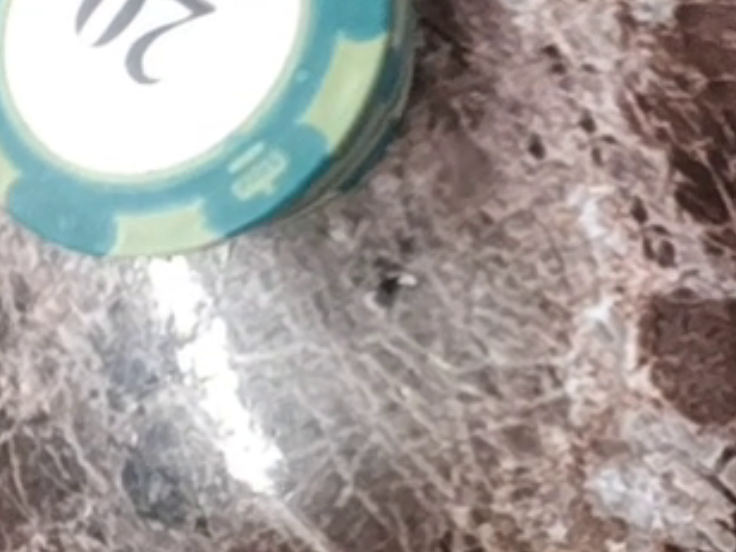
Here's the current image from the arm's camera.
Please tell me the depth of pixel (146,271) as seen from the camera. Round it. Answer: Roughly 9 cm.
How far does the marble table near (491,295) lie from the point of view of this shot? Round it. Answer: I'd say 9 cm.
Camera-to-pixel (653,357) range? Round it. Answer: The depth is 9 cm.
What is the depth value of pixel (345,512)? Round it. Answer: Estimated at 9 cm.
